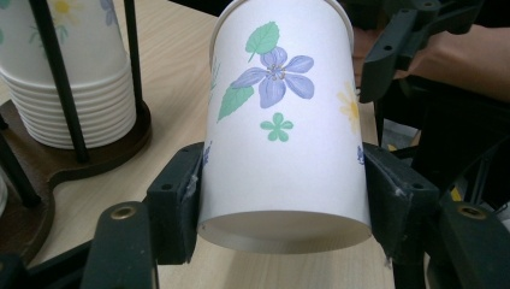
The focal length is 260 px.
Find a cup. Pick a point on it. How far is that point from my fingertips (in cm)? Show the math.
Where the fingertips would meet: at (277, 161), depth ≈ 11.4 cm
Cup: at (284, 200), depth ≈ 6.1 cm
Forward = object depth − fingertip depth = 6.1 − 11.4 = -5.3 cm
Right of the fingertips ≈ -0.3 cm
Down from the fingertips ≈ 0.6 cm
Straight-line distance = √(forward² + right² + down²) = √((-5.3)² + (-0.3)² + 0.6²) = 5.3 cm
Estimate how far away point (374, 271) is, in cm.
18.1
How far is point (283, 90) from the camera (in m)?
0.071
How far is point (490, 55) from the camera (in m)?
0.258
